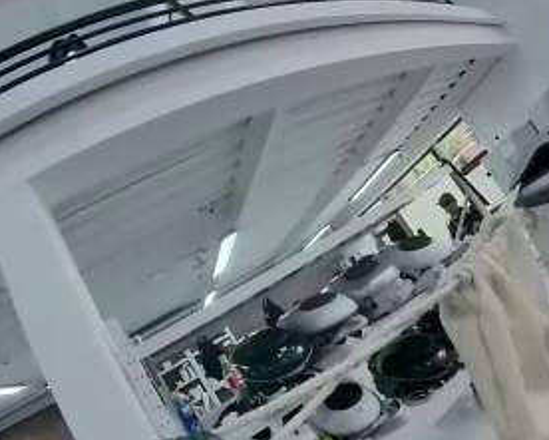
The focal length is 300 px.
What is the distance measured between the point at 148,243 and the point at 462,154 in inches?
192.20

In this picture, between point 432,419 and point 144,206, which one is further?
point 144,206

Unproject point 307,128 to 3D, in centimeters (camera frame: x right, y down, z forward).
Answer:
(30.4, -81.8, 278.9)

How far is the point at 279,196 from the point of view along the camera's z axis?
3.736 meters

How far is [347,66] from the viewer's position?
1.818 m

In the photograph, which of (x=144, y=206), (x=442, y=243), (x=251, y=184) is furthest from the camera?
(x=251, y=184)

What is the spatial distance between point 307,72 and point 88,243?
182.4cm

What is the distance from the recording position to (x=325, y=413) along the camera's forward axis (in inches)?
46.51

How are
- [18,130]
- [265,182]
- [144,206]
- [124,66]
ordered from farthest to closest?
[265,182]
[144,206]
[124,66]
[18,130]

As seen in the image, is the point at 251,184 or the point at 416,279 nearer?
the point at 416,279

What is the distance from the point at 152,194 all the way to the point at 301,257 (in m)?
1.336

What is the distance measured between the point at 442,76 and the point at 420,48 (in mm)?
2099

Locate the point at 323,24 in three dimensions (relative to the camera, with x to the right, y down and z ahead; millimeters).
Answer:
(336, -1190, 1803)

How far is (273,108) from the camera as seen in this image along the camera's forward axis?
1833mm

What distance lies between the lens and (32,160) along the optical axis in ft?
3.140

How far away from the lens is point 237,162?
2.452m

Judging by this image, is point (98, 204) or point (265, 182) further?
point (265, 182)

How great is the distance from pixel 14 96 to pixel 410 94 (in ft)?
10.860

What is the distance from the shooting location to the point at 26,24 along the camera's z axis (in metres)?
2.522

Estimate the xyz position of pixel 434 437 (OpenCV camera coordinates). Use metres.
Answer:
(0.975, 1.135, 1.394)

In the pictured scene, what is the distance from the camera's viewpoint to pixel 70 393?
0.650 metres

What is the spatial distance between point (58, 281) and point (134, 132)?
696 millimetres

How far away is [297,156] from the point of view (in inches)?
123.44
